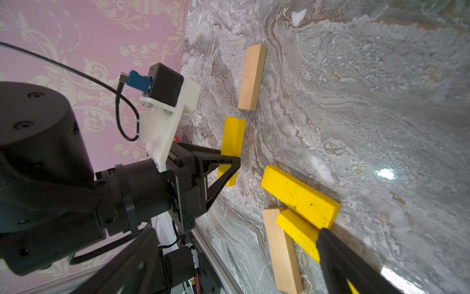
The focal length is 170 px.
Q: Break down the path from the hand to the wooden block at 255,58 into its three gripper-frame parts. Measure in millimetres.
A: For the jaws to reach the wooden block at 255,58, they need to travel 28 mm to the right, 84 mm up and 208 mm forward.
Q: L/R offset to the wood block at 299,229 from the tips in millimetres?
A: For the fingers to line up with the wood block at 299,229, the hand should shift 66 mm to the right.
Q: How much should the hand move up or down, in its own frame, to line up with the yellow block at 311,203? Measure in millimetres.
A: The TCP, moving up or down in the end effector's frame to center on the yellow block at 311,203, needs to go 44 mm down.
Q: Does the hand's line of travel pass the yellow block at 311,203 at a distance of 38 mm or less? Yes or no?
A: no
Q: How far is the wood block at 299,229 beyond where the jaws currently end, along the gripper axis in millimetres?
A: Along the tool axis, the wood block at 299,229 sits beyond the tool tip by 55 mm.
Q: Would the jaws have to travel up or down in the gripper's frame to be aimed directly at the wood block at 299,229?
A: In the tool frame, pointing straight at the wood block at 299,229 requires the gripper to move down.
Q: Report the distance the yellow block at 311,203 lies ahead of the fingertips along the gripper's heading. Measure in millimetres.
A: Counting only the direction the gripper points, the yellow block at 311,203 is ahead of the jaw tips by 69 mm.
